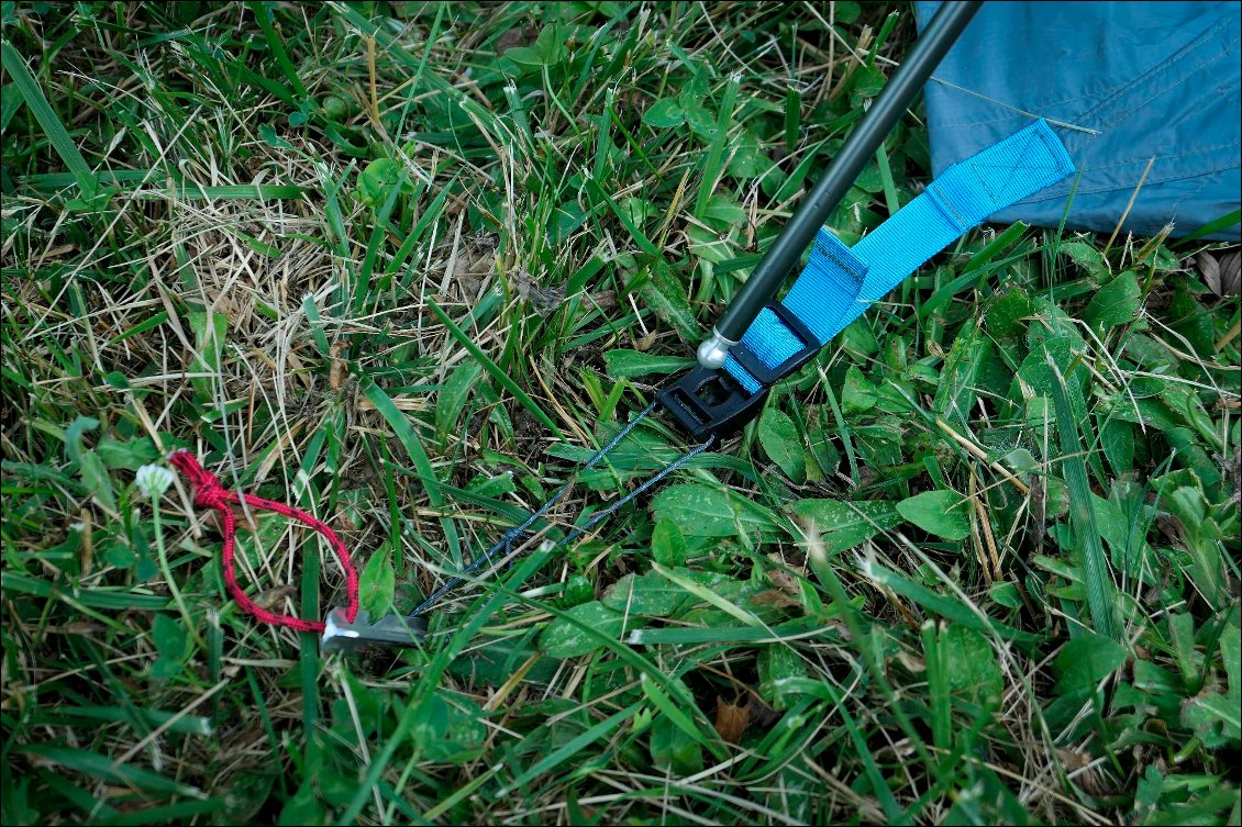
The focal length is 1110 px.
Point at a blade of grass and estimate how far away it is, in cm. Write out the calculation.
Pixel: (1085, 514)
Opposite edges: (1050, 353), (1111, 638)
Span in pixels = √((1111 − 1050)² + (638 − 353)²) = 291 px
Actual span ≈ 9.4 cm
Distance from the camera = focal length × actual span / span in pixels = 1110 × 9.4 / 291 = 35.9 cm
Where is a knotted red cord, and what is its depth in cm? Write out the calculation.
Pixel: (223, 505)
Opposite edges: (172, 456), (351, 623)
Span in pixels = √((351 − 172)² + (623 − 456)²) = 245 px
Actual span ≈ 7.7 cm
Distance from the camera = focal length × actual span / span in pixels = 1110 × 7.7 / 245 = 34.9 cm
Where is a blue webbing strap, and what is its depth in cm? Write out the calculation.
Pixel: (904, 244)
Opposite edges: (724, 368), (1054, 136)
Span in pixels = √((1054 − 724)² + (368 − 136)²) = 403 px
Actual span ≈ 14.9 cm
Distance from the camera = focal length × actual span / span in pixels = 1110 × 14.9 / 403 = 41.0 cm
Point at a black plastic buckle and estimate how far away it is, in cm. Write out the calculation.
Pixel: (725, 392)
Opposite edges: (677, 422), (812, 333)
Span in pixels = √((812 − 677)² + (422 − 333)²) = 162 px
Actual span ≈ 5.7 cm
Distance from the camera = focal length × actual span / span in pixels = 1110 × 5.7 / 162 = 39.1 cm
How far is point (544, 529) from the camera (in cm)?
36.4
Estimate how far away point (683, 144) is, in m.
0.430
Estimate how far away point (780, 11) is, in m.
0.462
